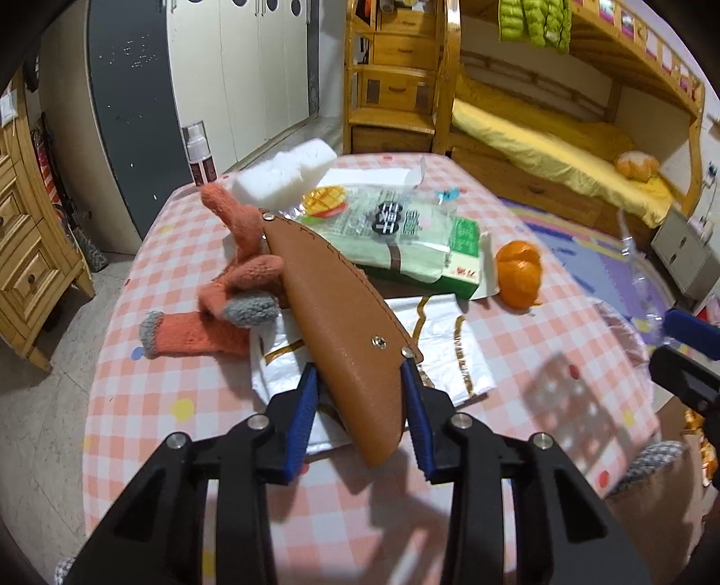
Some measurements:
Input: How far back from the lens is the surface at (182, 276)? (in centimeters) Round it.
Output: 20 centimeters
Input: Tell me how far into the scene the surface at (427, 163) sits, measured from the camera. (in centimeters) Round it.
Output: 37 centimeters
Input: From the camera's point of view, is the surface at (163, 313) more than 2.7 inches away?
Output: Yes
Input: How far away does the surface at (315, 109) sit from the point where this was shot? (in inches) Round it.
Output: 82 inches
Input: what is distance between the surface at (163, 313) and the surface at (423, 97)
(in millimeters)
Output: 1598 millimeters
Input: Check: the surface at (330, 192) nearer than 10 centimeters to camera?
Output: No
